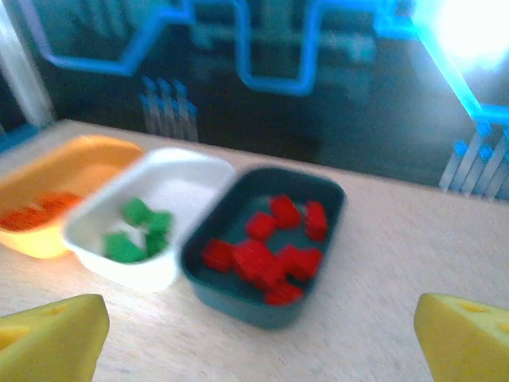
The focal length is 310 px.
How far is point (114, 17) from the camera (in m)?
0.586
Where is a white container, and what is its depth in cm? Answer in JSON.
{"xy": [183, 182], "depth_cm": 55.6}
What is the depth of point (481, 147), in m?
0.496
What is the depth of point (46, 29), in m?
0.656
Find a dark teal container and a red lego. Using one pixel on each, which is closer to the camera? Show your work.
Dark teal container: at (223, 292), depth: about 31.6 cm
Red lego: at (283, 208), depth: about 47.7 cm
Comparison: 31.6 < 47.7
Closer to the camera: dark teal container
